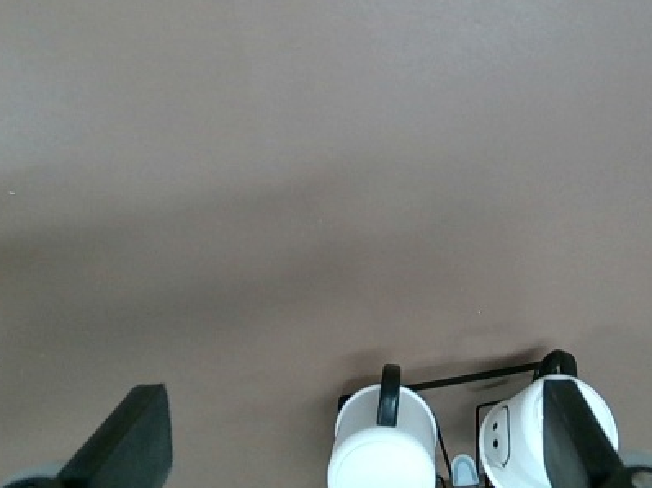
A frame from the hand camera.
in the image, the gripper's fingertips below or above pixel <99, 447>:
above
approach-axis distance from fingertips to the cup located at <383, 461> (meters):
0.32
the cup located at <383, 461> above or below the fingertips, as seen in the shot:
below
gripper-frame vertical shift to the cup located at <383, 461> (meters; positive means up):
-0.22
